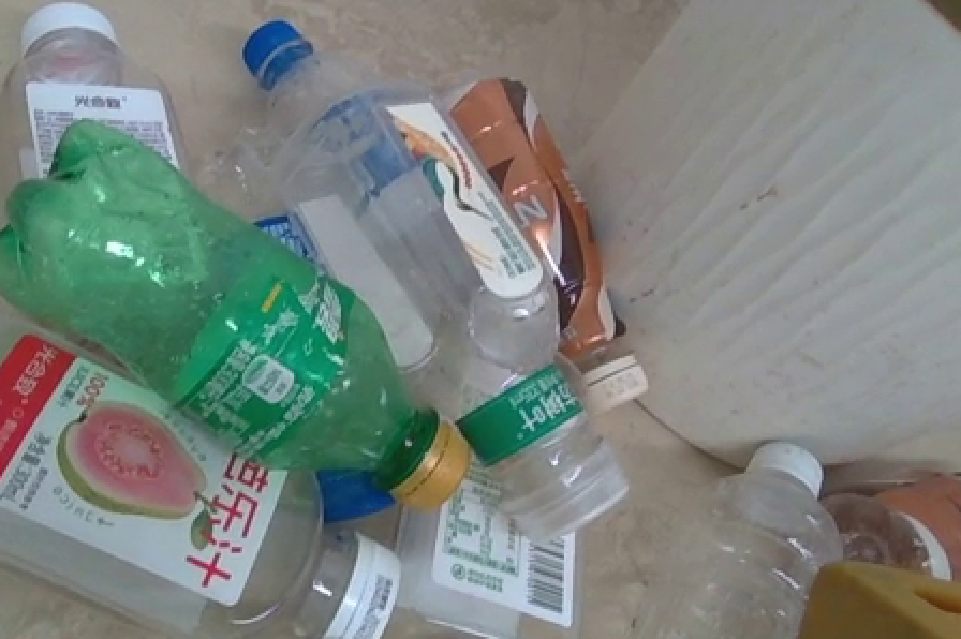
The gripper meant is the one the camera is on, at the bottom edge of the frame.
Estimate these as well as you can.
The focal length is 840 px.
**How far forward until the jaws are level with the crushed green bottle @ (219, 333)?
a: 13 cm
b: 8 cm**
a: 13 cm

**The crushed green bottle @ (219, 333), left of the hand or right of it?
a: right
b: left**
b: left

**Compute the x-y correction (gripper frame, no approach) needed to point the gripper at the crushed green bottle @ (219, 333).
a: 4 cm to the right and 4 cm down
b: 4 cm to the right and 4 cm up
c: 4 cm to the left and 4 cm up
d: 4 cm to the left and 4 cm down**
d: 4 cm to the left and 4 cm down

